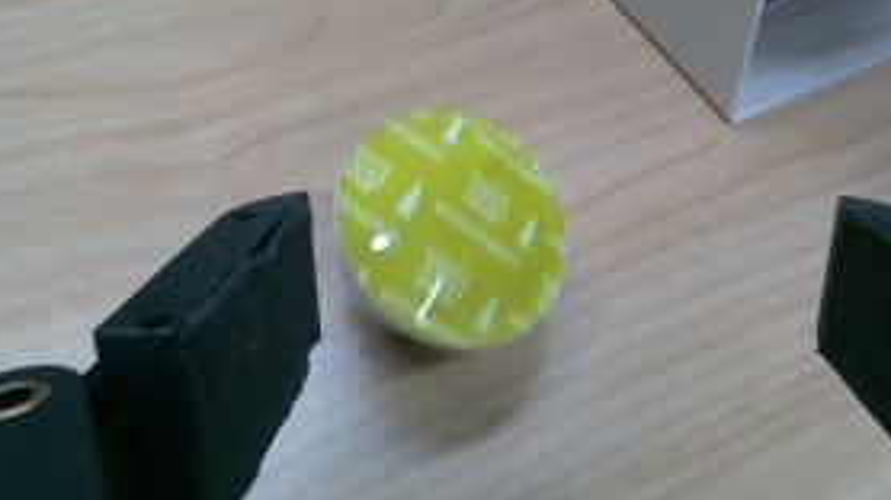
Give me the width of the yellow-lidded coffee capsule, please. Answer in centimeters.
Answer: approx. 5.0 cm
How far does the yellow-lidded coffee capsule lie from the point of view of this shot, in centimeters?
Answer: approx. 14.8 cm
